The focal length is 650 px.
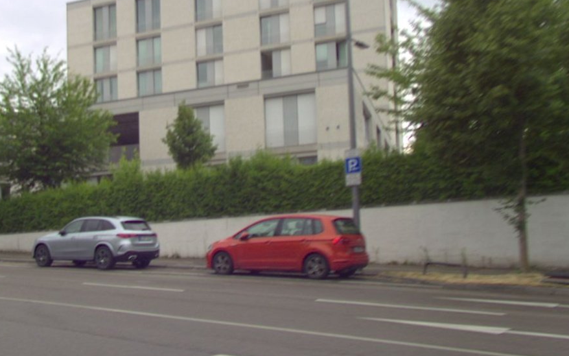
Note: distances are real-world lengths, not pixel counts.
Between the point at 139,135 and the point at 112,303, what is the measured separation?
117 feet

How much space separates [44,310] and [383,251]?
13.7 metres

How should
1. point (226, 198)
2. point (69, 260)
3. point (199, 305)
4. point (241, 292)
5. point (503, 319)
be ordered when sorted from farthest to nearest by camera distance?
point (226, 198) → point (69, 260) → point (241, 292) → point (199, 305) → point (503, 319)

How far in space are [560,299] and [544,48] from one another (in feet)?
15.4

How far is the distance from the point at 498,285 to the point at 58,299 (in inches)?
339

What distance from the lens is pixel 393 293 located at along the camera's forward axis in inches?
513

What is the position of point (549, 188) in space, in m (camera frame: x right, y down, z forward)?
(7.20, 0.33, 20.01)

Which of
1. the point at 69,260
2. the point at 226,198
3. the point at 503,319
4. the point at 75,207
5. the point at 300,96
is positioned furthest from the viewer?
the point at 300,96

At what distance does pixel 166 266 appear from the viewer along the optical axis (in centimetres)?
2117

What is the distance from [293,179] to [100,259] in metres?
7.91

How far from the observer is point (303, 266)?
52.1ft

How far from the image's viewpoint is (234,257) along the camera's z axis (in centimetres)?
1673

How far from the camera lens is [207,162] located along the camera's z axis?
2812cm

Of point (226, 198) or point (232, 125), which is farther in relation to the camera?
point (232, 125)

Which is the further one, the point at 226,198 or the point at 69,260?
the point at 226,198

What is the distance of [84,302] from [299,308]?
3.86 m

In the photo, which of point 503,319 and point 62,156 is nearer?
point 503,319

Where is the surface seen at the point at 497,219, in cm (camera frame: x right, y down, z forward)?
(602, 121, 2052)

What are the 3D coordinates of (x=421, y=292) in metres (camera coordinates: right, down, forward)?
(2.64, 2.21, 13.59)

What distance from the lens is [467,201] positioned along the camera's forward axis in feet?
68.7

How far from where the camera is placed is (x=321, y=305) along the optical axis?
36.5ft

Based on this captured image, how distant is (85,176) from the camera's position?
3293 cm

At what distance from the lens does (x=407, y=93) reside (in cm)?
2489
